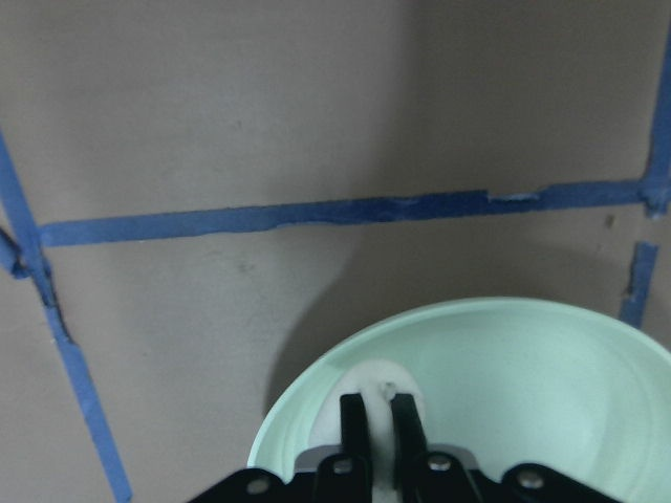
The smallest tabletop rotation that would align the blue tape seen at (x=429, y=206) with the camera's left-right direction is 5 deg.
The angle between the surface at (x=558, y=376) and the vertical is 78 deg.
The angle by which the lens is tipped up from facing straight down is 24 deg.
